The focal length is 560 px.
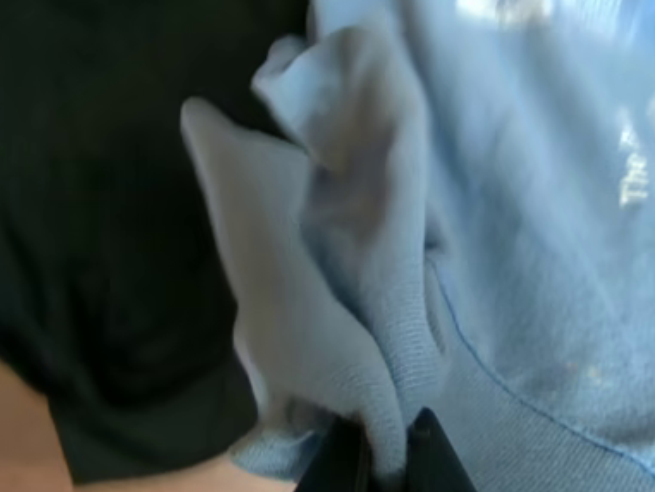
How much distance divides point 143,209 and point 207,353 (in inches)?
4.04

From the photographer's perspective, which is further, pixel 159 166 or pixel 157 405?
pixel 157 405

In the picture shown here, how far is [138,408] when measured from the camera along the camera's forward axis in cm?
38.1

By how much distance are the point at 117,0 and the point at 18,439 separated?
1.039 ft

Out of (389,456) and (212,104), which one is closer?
(389,456)

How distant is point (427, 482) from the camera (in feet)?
0.215

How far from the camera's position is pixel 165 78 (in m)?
0.344

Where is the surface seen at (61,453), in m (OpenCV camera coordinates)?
(-0.193, 0.151, 0.432)

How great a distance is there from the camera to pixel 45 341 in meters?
0.364

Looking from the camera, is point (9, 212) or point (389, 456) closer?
point (389, 456)

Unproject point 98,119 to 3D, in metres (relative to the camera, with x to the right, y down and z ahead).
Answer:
(-0.139, -0.077, 0.356)

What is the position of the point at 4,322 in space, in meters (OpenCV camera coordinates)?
(-0.211, 0.050, 0.390)

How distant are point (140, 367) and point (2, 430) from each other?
0.134 meters

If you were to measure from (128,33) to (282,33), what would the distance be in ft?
0.298

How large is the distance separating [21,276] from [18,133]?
89mm

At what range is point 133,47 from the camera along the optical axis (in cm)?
34.2

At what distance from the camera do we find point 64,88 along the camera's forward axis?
13.93 inches

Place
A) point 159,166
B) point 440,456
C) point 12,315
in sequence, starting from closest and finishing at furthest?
point 440,456 → point 159,166 → point 12,315

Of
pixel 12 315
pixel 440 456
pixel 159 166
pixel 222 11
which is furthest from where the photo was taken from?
pixel 12 315

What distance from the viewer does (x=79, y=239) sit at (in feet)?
1.204

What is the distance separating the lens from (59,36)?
346 millimetres

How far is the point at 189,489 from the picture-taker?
431 millimetres

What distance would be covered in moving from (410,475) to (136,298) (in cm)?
33.2
